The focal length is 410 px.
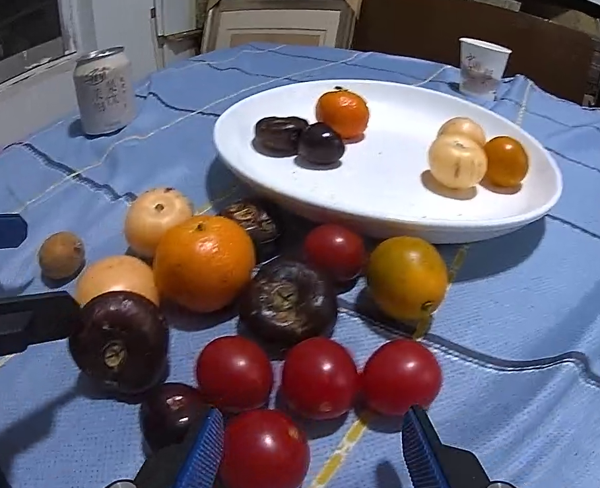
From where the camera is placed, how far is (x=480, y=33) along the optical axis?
114.8cm

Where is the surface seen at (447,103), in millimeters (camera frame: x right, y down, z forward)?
(140, -142, 364)

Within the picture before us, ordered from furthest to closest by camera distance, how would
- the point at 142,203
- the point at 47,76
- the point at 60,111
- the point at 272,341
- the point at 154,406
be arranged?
1. the point at 60,111
2. the point at 47,76
3. the point at 142,203
4. the point at 272,341
5. the point at 154,406

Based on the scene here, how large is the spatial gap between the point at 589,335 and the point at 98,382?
22.8cm

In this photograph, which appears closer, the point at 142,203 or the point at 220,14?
the point at 142,203

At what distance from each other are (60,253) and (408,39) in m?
1.389

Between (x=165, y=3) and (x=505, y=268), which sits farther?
(x=165, y=3)

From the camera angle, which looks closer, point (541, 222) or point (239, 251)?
point (239, 251)

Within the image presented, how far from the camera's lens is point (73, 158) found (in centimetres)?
35.0

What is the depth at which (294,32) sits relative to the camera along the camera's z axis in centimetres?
139.4

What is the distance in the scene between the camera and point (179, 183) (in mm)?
293

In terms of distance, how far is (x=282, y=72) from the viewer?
1.859 feet

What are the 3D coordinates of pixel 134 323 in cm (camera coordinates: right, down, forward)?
(-6.3, 2.8, 14.2)

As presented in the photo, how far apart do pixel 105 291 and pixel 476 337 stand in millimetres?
170

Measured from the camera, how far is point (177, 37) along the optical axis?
1.503 m

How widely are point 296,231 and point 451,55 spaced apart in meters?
1.297

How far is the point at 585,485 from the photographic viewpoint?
11.0 centimetres

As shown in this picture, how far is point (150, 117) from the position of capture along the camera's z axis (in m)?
0.418

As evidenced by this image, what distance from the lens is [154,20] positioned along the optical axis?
1.384 meters

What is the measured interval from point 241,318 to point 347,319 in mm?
49

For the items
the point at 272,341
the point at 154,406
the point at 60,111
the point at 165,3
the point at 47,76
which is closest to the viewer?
the point at 154,406

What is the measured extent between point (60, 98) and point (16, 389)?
140.0cm

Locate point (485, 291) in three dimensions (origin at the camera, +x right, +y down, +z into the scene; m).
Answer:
(0.099, 0.023, 0.202)
